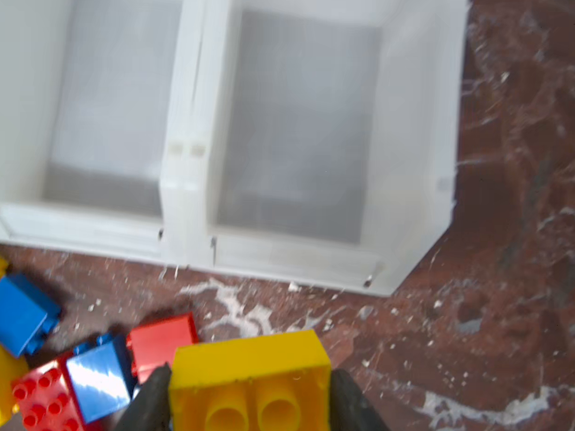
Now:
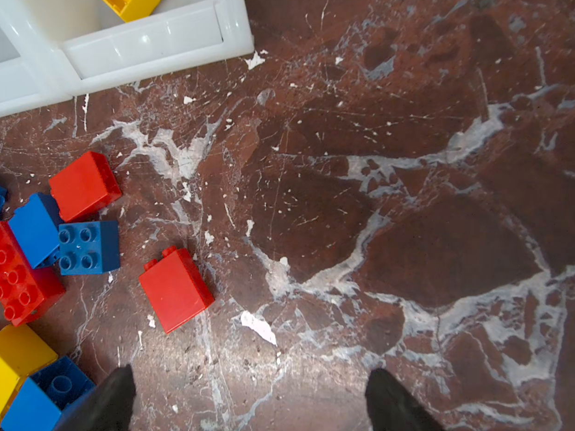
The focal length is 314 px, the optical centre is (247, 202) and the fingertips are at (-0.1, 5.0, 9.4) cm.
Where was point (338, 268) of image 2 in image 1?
out of view
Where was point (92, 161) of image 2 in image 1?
[188, 328]
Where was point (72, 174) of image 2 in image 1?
[161, 335]
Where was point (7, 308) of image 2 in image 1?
out of view
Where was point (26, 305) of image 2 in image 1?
out of view
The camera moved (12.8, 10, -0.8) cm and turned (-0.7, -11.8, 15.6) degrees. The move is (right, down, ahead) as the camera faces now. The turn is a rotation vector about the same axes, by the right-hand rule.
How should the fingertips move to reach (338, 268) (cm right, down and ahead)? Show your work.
In image 1: out of view, so can't triangulate
Depth ~ 18.7 cm
Right of the camera ~ 5.4 cm
Down from the camera ~ 3.7 cm
From the fingertips = (right, down, depth) - fingertips = (5.4, 3.7, 18.7) - (-0.1, 5.0, 9.4) = (5.5, -1.3, 9.3) cm
Would the fingertips close on that exact spot? no
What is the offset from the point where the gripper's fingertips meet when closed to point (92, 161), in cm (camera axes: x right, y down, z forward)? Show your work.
In image 1: (188, 328)
Lens distortion: small
Without the rotation = (188, 328) rotated by (0.7, 11.8, -15.6) degrees = (288, 325)
Parallax in x = 288 - 92 = 196 px
Pixels from centre = 288 - 247 = 41 px
Depth = (focal length * move right - pixels from centre * move ahead) / parallax = (314 * 12.8 - 41 * (-0.8)) / 196 = (4019.2 - (-32.8)) / 196 = 4052 / 196 = 20.7 cm
Right of the camera ~ -10.2 cm
Down from the camera ~ -2.5 cm
From the fingertips = (right, down, depth) - fingertips = (-10.2, -2.5, 20.7) - (-0.1, 5.0, 9.4) = (-10.1, -7.5, 11.3) cm
Would the fingertips close on that exact spot? no
